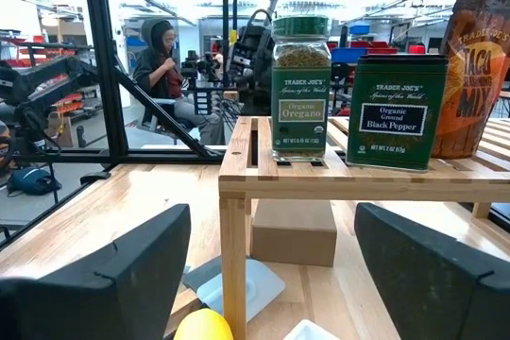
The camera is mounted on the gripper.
If only the left half of the picture were kept, would the part of the box at (397, 109) be cropped out?
Answer:
yes
With left and right reversed by mistake, which of the packet at (478, 76) or the jar at (300, 86) would be picked as 'the one on the left'?
Answer:
the packet
If the packet at (478, 76) is pushed straight away from the jar at (300, 86), which way does the packet at (478, 76) slide in the image, left or right?
Answer:
right
